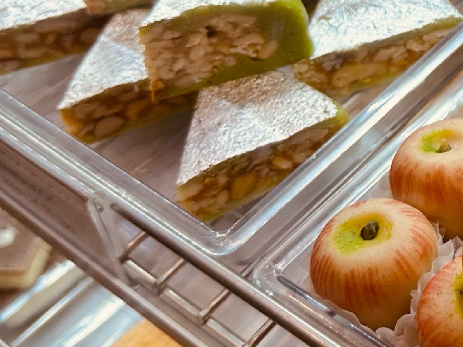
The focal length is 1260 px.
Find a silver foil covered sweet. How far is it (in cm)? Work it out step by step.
Pixel: (250, 119)
Endpoints: (184, 147), (318, 91)
Span in pixels = sqrt((318 - 184)**2 + (147 - 91)**2) = 145 px
True span ~ 5.0 cm
Depth = focal length * true span / span in pixels = 1260 * 5.0 / 145 = 43.4 cm
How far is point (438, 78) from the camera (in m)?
0.436
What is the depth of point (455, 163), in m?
0.369
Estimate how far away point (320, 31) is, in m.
0.473
